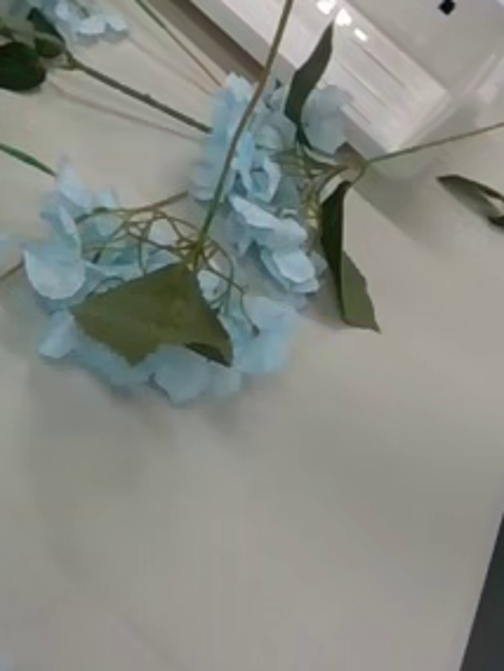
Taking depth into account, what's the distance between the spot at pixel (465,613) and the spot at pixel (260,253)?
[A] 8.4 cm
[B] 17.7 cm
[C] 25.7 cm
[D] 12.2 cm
C
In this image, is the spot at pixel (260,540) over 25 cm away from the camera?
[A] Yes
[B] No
A
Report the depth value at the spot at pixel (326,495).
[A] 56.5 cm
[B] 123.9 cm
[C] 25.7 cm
A
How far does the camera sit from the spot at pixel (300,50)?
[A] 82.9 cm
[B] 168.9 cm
A
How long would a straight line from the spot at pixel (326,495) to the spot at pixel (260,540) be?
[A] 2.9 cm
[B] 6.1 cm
B
